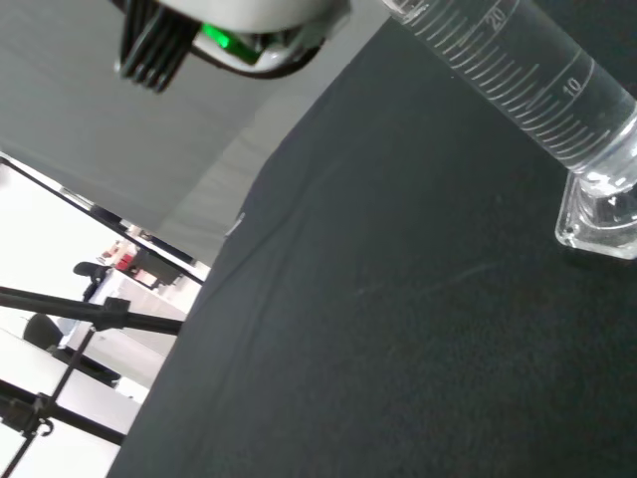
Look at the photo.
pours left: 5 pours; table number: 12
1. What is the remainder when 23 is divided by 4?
3
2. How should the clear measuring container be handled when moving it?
Gently, and kept upright
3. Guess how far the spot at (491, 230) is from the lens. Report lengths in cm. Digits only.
24.8
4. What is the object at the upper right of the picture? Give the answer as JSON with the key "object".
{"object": "graduated cylinder"}
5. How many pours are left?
5 pours
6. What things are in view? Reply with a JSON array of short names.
["graduated cylinder", "black cloth surface", "gripper part with a green light", "grey backdrop", "black poles", "office chairs"]
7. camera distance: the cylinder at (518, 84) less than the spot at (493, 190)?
yes
